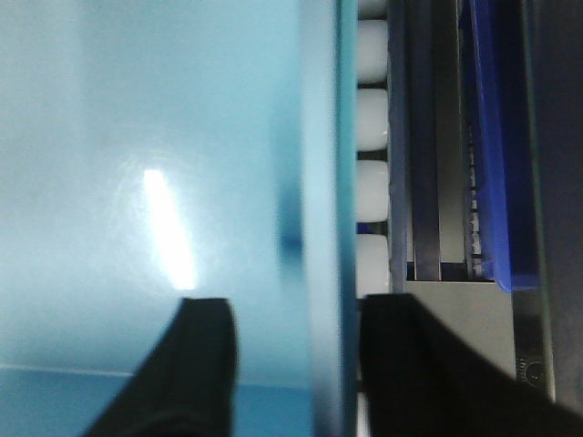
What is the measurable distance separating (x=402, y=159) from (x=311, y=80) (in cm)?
16.3

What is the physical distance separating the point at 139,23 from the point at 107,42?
0.02 m

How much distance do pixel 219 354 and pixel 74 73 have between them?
16.7 centimetres

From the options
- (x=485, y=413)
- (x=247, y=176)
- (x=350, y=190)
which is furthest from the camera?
(x=247, y=176)

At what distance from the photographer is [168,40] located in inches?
7.80

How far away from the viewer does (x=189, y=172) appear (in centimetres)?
20.0

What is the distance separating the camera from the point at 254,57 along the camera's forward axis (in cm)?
19.7

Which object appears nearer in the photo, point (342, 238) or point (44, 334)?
point (342, 238)

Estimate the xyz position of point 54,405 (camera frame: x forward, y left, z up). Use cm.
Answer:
(19.5, 10.2, -8.7)

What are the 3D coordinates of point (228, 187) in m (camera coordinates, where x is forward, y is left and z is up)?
(0.199, 0.028, 0.007)

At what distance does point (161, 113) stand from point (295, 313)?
105 mm

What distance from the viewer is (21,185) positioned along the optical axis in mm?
206

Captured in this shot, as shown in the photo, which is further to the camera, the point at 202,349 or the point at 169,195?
the point at 169,195

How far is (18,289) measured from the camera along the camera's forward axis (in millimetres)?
208

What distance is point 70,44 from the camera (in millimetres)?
200

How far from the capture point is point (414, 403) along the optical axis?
97 mm

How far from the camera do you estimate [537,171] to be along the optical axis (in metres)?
0.22

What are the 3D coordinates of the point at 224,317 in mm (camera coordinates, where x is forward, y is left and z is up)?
(95, 14, -24)

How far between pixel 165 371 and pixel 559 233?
0.661 feet

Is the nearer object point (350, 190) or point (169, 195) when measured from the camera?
point (350, 190)

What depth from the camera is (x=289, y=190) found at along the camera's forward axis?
7.83 inches

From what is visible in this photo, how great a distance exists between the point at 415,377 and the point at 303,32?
0.239ft

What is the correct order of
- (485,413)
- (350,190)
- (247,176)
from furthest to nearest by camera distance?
(247,176), (350,190), (485,413)
